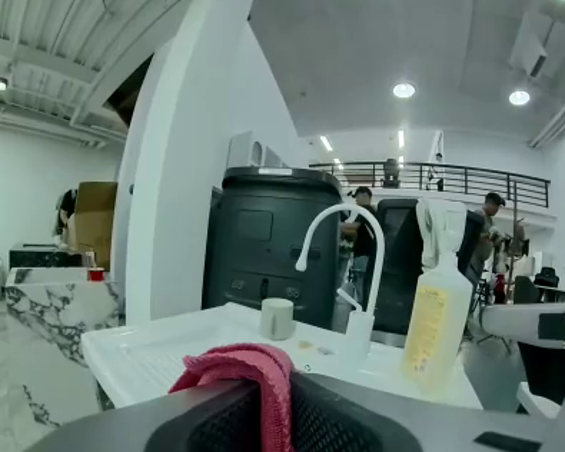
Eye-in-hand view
Estimate how far from the lens the spot at (106, 189) is. Use m. No need to be exact. Tell me briefly.

Close to 1.45 meters.

What's the camera's distance to the spot at (325, 331) (m)? No need to be exact. Tell me briefly.

Around 0.54 meters.

how far away is the spot at (445, 138) from the camera in this shot
Use m. No need to be exact. Tell me briefly.

Its depth is about 4.54 meters.

Estimate the distance from the camera to the spot at (168, 359). Use m. No need to be exact. Tell me briefly.

It's about 0.37 meters away.

